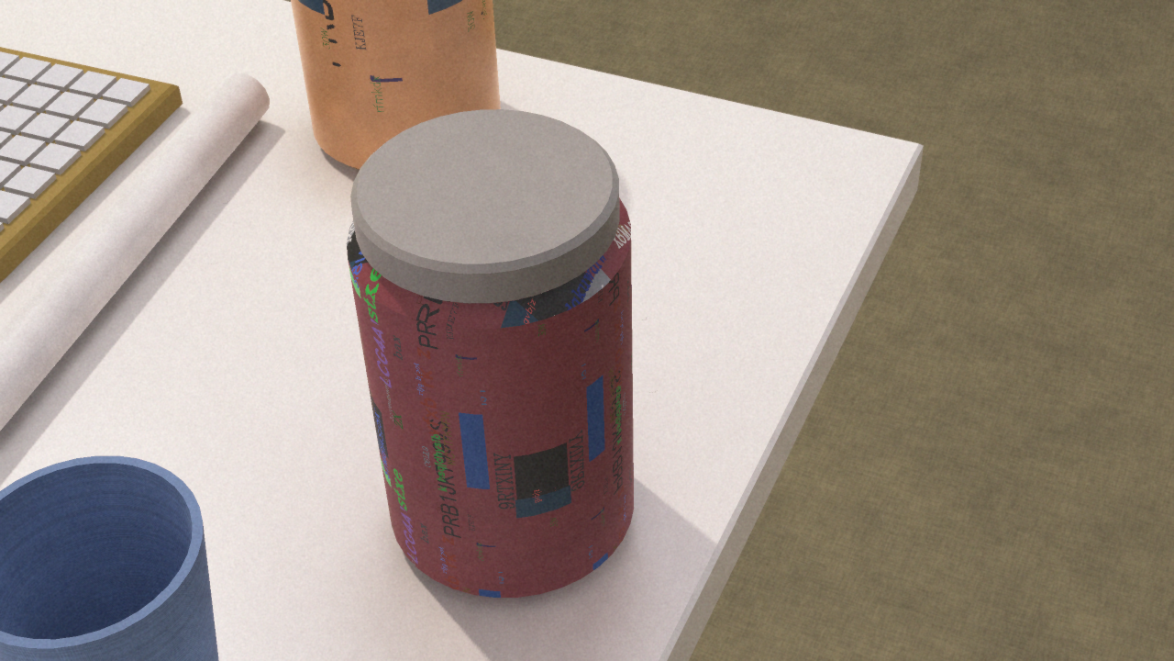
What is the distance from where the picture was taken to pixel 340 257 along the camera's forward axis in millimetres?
693

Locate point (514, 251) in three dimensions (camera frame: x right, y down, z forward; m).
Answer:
(-0.021, -0.023, 0.457)

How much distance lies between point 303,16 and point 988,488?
3.153 ft

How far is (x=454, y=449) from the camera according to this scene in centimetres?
49.9

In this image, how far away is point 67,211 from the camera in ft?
2.348

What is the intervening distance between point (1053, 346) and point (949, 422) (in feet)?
0.525

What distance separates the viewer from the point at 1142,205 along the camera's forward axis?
5.817 ft

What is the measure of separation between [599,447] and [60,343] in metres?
0.246

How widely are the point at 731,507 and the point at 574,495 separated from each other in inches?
3.27

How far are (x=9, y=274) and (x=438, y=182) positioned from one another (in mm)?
290

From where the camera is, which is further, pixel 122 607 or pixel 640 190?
pixel 640 190

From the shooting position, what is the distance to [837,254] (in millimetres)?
686

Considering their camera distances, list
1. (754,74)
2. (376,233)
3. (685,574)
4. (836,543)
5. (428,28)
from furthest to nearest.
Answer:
(754,74), (836,543), (428,28), (685,574), (376,233)

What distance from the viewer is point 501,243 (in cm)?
46.0

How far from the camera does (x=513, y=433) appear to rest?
1.615 feet

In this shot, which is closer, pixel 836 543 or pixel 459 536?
pixel 459 536

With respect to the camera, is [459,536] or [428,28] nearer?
[459,536]

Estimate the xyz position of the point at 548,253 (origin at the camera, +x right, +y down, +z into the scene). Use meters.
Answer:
(-0.011, -0.022, 0.457)

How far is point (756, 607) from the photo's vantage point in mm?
1375

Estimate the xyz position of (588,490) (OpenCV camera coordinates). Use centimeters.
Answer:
(0.0, 5.3, 52.5)

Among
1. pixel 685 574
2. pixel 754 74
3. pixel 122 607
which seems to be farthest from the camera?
pixel 754 74

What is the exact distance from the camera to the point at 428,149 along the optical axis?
495 mm

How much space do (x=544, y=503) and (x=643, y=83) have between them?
327 mm
